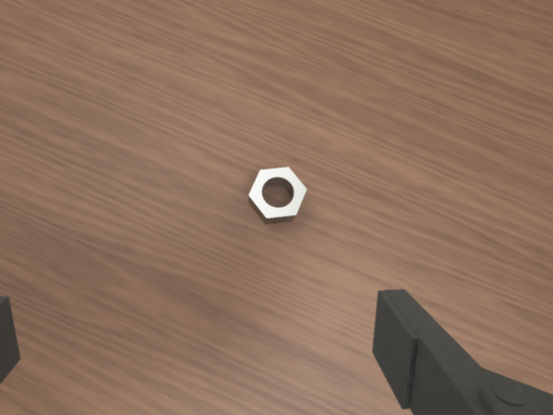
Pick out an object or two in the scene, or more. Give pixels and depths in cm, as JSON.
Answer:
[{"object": "nut", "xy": [281, 181], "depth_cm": 26.2}]

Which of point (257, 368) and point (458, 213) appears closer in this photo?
point (257, 368)

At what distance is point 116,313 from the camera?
0.239m

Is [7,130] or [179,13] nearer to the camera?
[7,130]

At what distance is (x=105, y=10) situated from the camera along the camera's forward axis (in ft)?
0.984

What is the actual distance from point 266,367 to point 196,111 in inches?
7.01

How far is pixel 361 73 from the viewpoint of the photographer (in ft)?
0.993

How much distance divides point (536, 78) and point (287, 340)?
10.53 inches

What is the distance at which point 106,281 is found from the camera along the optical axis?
0.799ft

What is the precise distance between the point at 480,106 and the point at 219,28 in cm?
20.3

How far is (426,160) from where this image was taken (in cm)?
28.7

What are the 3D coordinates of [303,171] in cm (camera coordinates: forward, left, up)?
(27.6, -1.8, 2.5)

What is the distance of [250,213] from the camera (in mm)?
265

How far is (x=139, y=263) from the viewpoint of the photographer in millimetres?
249

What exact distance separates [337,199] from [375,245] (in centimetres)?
3.9

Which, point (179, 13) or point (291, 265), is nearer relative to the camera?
point (291, 265)

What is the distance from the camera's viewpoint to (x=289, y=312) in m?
0.249

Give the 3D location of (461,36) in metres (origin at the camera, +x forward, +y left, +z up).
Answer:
(0.320, -0.142, 0.132)
